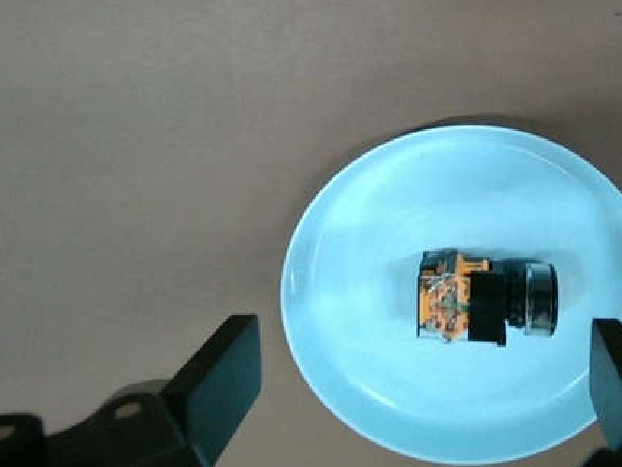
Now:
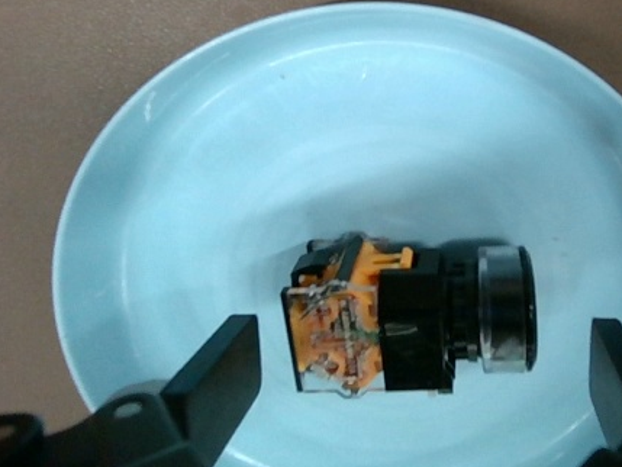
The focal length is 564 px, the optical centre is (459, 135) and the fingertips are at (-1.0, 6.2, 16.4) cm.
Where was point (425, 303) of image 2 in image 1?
[496, 291]
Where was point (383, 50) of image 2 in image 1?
[480, 147]
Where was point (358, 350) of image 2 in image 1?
[455, 315]
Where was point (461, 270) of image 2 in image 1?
[516, 275]
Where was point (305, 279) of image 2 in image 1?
[426, 272]
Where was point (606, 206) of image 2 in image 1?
[601, 244]
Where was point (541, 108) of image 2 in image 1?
[566, 185]
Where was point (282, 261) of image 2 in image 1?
[405, 262]
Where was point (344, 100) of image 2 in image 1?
[454, 173]
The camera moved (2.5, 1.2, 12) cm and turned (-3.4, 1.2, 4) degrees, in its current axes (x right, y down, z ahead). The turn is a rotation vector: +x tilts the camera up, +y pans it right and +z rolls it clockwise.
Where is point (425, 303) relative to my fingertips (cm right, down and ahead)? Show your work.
In image 1: (496, 291)
Lens distortion: small
Without the rotation = (496, 291) rotated by (3.4, -1.2, -4) degrees = (493, 253)
Shift in x = 493 - 425 = 68 px
Pixels from centre = 493 - 459 = 34 px
Depth = (focal length * move right - pixels from centre * move ahead) / shift = (564 * 2.5 - 34 * 12) / 68 = (1410 - 408) / 68 = 1002 / 68 = 14.7 cm
Right of the camera = (x - centre x) * depth / focal length = (425 - 459) * 14.7 / 564 = -0.9 cm
Down from the camera = (y - centre y) * depth / focal length = (303 - 135) * 14.7 / 564 = 4.4 cm
Offset = (right, down, depth) - fingertips = (-0.9, 4.4, 14.7) - (-1.0, 6.2, 16.4) = (0.1, -1.8, -1.7) cm
Is that point where the fingertips would close? no
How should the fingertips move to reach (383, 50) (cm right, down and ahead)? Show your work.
In image 1: (480, 147)
Lens distortion: small
Without the rotation = (480, 147) rotated by (3.4, -1.2, -4) degrees = (468, 112)
Shift in x = 468 - 383 = 85 px
Pixels from centre = 468 - 459 = 9 px
Depth = (focal length * move right - pixels from centre * move ahead) / shift = (564 * 2.5 - 9 * 12) / 85 = (1410 - 108) / 85 = 1302 / 85 = 15.3 cm
Right of the camera = (x - centre x) * depth / focal length = (383 - 459) * 15.3 / 564 = -2.1 cm
Down from the camera = (y - centre y) * depth / focal length = (50 - 135) * 15.3 / 564 = -2.3 cm
Offset = (right, down, depth) - fingertips = (-2.1, -2.3, 15.3) - (-1.0, 6.2, 16.4) = (-1.1, -8.5, -1.1) cm
Is that point where the fingertips would close? no
